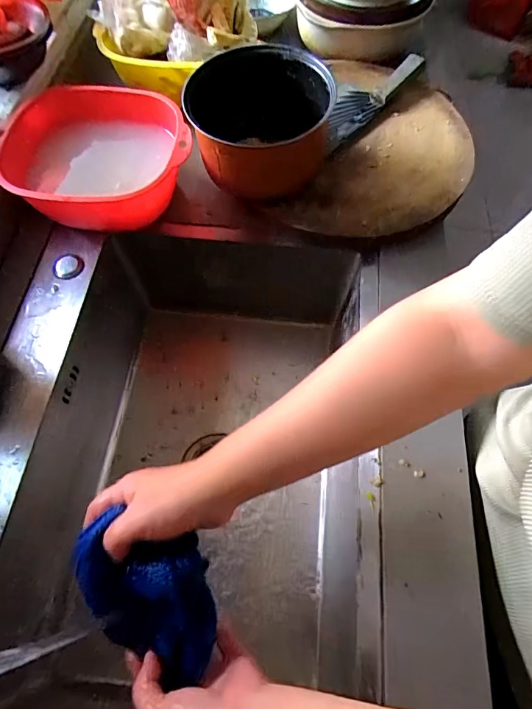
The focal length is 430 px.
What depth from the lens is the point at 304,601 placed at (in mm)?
568

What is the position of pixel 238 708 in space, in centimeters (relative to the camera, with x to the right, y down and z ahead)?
(-1.9, 24.5, 30.4)

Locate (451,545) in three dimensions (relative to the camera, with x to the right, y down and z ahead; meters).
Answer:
(0.183, 0.188, 0.424)

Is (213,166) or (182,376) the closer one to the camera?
(213,166)

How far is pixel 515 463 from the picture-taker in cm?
39.5

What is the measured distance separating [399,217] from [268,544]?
1.556 ft

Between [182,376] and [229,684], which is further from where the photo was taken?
[182,376]

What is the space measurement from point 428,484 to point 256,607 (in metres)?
0.286

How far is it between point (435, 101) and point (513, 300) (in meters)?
0.548

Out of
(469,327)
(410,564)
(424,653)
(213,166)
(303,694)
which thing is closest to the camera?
(469,327)

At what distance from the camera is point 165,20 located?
0.585 metres

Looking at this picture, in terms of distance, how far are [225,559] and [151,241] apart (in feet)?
1.526

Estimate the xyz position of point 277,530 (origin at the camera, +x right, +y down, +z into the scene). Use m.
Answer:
(0.015, 0.242, 0.596)

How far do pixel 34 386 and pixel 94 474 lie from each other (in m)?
0.185

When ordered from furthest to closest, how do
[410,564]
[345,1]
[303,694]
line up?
[345,1] → [410,564] → [303,694]

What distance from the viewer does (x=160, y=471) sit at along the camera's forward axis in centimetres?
35.2

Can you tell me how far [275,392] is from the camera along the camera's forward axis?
0.697m

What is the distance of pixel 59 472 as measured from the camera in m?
0.600

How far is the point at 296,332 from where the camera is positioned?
723mm

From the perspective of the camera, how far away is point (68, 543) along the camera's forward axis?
56.2 cm

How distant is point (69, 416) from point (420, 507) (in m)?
0.491

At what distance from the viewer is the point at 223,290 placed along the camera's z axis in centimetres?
71.2

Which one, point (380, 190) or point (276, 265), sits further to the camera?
point (276, 265)
